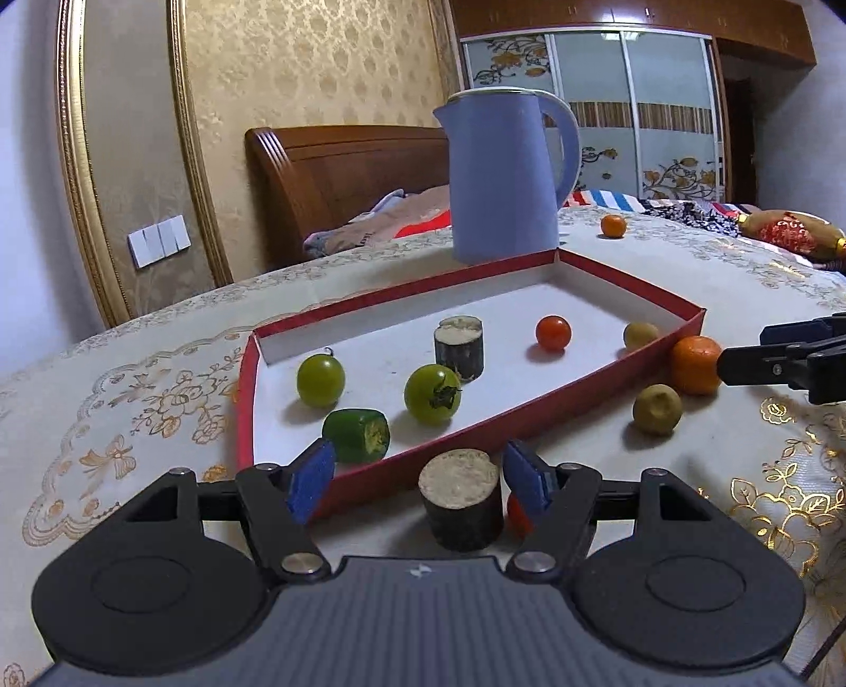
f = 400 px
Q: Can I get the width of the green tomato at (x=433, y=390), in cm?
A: It's about 3.2 centimetres across.
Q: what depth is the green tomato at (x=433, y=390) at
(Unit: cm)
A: I'd estimate 21.7 centimetres.
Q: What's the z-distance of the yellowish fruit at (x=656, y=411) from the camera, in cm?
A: Roughly 18.6 centimetres from the viewpoint.
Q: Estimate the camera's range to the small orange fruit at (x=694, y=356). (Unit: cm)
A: Its depth is about 20.8 centimetres.
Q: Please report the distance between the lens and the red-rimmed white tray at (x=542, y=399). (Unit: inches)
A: Around 7.5 inches.
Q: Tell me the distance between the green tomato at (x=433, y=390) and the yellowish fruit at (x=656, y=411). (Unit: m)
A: My estimate is 0.126 metres.
